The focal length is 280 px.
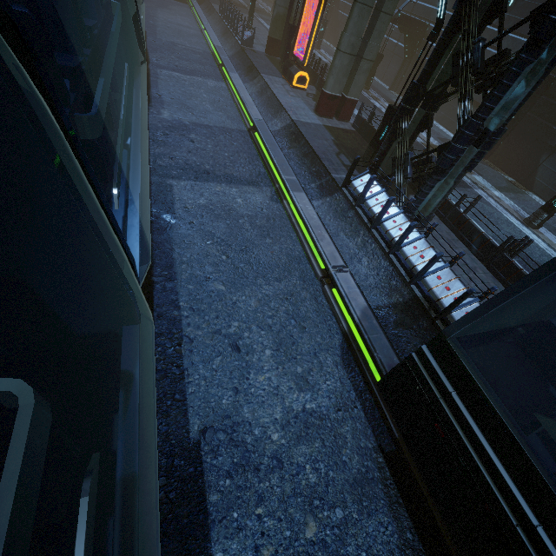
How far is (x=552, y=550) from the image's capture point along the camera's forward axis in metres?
2.97

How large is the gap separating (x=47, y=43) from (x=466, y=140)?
29.3 feet

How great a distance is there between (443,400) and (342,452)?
2.65 m

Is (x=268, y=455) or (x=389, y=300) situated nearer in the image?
(x=268, y=455)

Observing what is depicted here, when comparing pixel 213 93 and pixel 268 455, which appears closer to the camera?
pixel 268 455

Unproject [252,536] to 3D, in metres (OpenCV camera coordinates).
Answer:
(-0.42, 4.22, 4.54)

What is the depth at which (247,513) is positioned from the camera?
4699 millimetres

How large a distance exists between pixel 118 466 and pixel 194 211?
8.17m

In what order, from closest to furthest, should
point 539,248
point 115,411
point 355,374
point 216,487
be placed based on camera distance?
point 115,411 < point 216,487 < point 355,374 < point 539,248

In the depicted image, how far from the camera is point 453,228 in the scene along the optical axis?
10852 millimetres

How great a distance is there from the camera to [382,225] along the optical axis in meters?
9.30

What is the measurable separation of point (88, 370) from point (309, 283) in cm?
627

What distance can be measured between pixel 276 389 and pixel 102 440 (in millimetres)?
3845

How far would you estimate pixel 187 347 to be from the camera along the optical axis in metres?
6.27

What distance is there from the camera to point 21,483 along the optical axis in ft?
3.43

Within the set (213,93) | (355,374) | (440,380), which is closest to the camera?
(440,380)

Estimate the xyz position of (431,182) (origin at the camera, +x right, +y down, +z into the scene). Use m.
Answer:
(4.71, -2.95, 8.55)

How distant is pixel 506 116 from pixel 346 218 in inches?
197

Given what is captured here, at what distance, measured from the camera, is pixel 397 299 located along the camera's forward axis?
8203 millimetres

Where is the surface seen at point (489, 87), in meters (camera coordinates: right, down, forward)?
(6.01, -5.42, 7.90)

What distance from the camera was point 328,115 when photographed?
15703 mm

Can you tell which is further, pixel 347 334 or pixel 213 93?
pixel 213 93

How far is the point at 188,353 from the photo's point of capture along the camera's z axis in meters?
6.19
